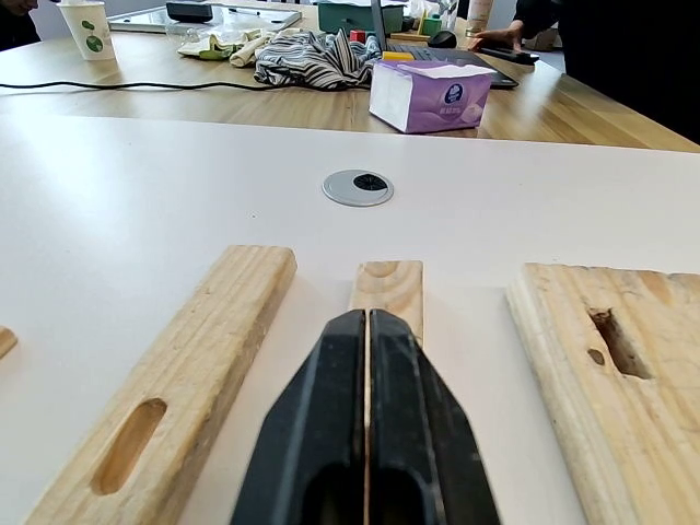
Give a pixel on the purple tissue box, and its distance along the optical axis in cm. (432, 96), 40.4 centimeters
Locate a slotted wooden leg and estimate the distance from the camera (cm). (187, 404), 11.8 centimeters
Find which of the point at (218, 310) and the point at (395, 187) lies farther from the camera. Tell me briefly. Looks like the point at (395, 187).
